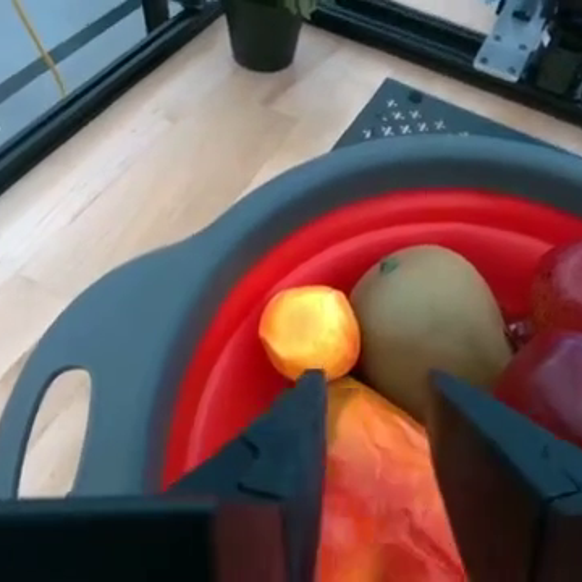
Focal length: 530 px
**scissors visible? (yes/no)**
no

**Where in the image can you see the small orange ball?**
[309, 330]

